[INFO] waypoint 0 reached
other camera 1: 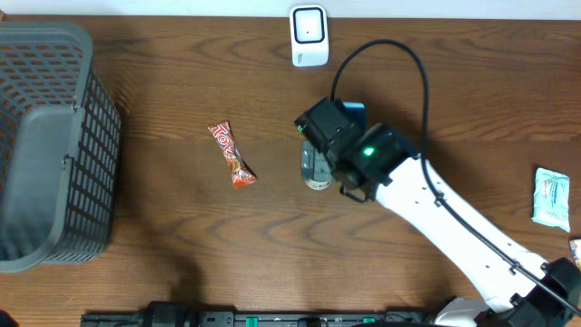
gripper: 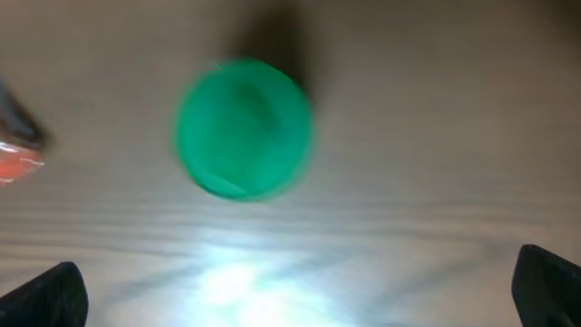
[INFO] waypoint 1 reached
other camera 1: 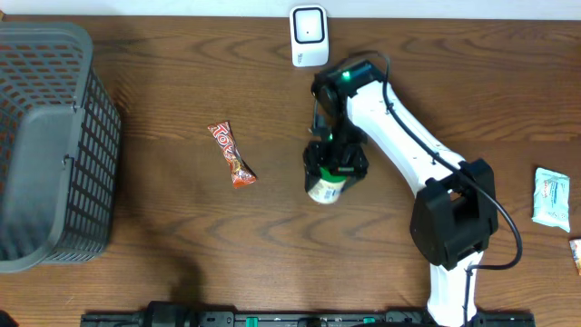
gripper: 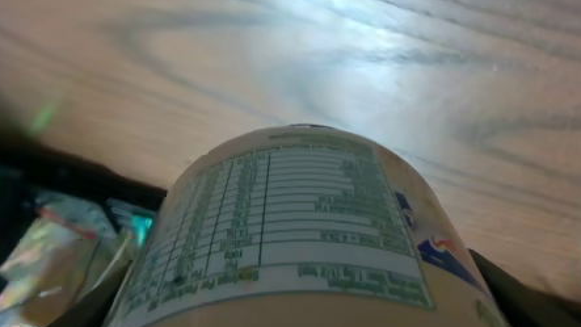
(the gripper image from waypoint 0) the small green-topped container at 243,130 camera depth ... 7 inches
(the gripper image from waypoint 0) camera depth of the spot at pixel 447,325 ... 11 inches
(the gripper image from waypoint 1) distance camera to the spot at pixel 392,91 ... 8 inches
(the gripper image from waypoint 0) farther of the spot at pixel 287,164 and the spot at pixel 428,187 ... the spot at pixel 428,187
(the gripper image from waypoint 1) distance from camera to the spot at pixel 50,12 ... 9 inches
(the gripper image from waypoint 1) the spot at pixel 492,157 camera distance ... 9 inches
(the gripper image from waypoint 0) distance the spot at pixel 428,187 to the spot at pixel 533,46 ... 4 inches
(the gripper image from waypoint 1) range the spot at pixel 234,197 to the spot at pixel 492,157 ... 7 inches
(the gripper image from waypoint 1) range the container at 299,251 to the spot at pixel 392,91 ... 6 inches
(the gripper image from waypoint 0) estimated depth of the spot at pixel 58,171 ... 11 inches
